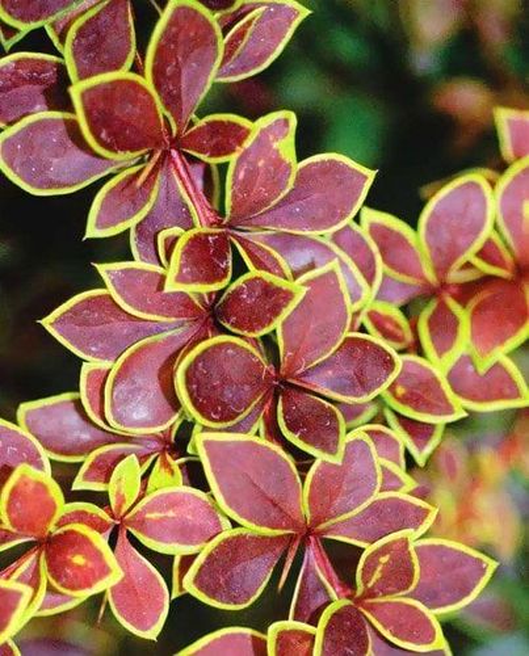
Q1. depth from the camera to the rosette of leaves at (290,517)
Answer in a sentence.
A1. The camera is 8.0 in from the rosette of leaves at (290,517).

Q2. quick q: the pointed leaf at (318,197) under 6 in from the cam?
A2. no

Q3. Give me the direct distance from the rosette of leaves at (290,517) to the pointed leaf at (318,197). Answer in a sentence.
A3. That's roughly 2.1 in.

